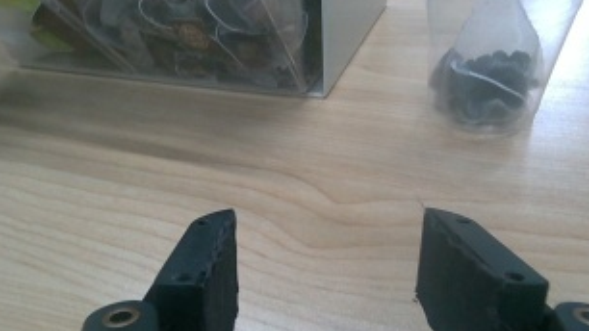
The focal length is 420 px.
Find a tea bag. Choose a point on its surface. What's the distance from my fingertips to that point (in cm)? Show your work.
Where the fingertips would meet: pixel (326, 241), depth ≈ 11.2 cm
Tea bag: pixel (486, 77), depth ≈ 17.7 cm
Forward = object depth - fingertip depth = 17.7 - 11.2 = 6.5 cm
Right of the fingertips ≈ 7.3 cm
Down from the fingertips ≈ -6.6 cm
Straight-line distance = √(forward² + right² + down²) = √(6.5² + 7.3² + (-6.6)²) = 11.8 cm
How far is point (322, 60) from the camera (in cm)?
21.7
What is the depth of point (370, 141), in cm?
20.0
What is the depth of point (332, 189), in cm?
18.1
